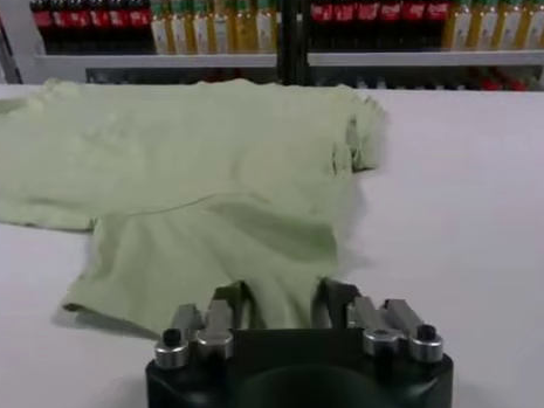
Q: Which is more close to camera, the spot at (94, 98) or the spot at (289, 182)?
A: spot at (289, 182)
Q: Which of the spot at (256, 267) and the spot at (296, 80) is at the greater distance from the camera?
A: spot at (296, 80)
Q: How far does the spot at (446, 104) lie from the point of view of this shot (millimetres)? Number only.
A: 554
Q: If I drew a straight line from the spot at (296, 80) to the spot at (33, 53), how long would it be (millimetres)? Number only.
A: 990
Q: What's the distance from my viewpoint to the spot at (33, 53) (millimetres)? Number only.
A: 1442
